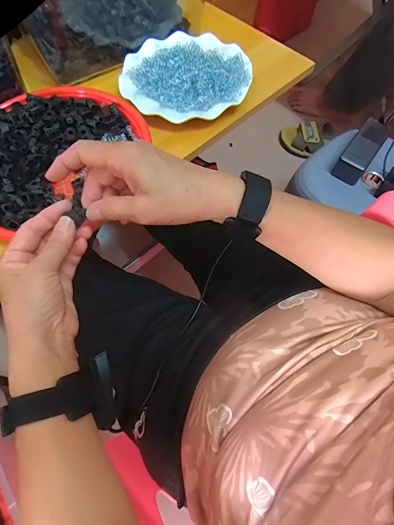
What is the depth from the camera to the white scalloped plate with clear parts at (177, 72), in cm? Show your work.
Edge pixels: (119, 77), (253, 77)
True size parallel to the image plane ~ 19.3 cm
Size in pixels = 253 - 119 = 134 px
Focal length ~ 330 px
Depth = focal length * true size / size in pixels = 330 * 19.3 / 134 = 47.5 cm
